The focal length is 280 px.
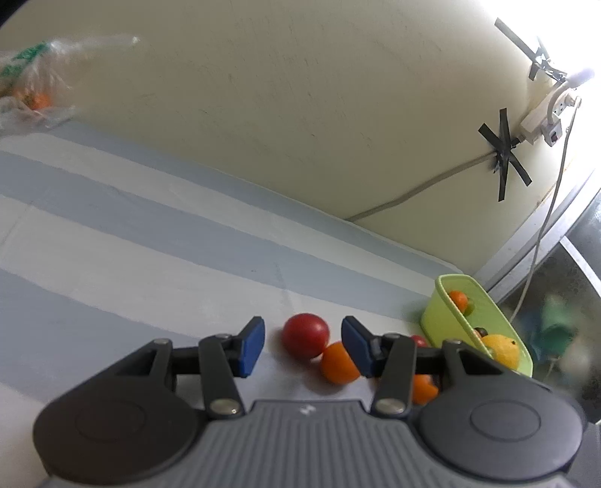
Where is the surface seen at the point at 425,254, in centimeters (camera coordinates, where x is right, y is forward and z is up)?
(22.4, 50.2, 0.2)

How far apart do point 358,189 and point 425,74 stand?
7.46 inches

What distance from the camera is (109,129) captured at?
0.239 m

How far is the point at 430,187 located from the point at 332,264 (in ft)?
0.790

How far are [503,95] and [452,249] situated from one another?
328 mm

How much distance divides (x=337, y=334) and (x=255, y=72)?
271 millimetres

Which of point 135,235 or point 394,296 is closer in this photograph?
point 135,235

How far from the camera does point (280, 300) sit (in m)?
0.201

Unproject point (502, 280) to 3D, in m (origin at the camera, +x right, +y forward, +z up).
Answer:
(0.491, 0.580, -0.064)

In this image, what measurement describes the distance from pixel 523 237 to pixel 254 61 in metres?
0.657

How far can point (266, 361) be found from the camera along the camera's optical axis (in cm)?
15.4

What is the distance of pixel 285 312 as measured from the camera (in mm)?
193

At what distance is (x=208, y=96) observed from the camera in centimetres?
25.5

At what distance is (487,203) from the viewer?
0.458 m

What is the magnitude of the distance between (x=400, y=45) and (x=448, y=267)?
1.402 feet

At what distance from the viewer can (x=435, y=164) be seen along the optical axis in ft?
1.244

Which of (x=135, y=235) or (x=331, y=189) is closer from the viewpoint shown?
(x=135, y=235)

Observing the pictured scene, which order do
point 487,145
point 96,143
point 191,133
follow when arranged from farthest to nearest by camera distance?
point 487,145
point 191,133
point 96,143

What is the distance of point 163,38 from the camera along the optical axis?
0.193m

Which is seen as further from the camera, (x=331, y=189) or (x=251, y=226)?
(x=331, y=189)

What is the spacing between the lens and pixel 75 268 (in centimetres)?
11.8

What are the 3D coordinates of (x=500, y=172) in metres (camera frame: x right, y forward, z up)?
(0.357, 0.409, 0.153)

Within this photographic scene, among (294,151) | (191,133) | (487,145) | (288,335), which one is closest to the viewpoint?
(288,335)
